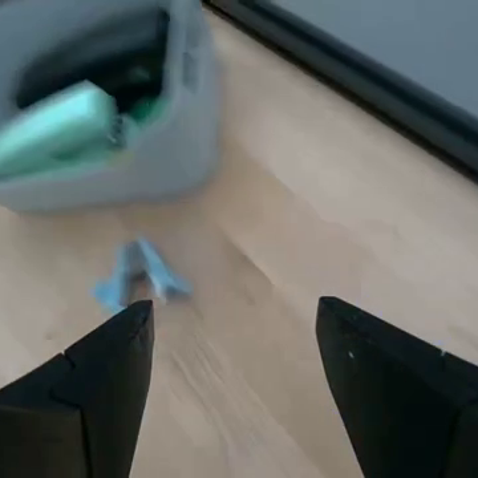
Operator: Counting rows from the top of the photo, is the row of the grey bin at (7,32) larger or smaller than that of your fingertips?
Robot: Smaller
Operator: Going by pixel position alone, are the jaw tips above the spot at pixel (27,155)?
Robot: No
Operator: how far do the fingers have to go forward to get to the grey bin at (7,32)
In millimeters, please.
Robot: Roughly 261 millimeters
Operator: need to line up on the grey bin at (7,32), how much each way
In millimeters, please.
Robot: 151 millimeters to the left, then 90 millimeters up
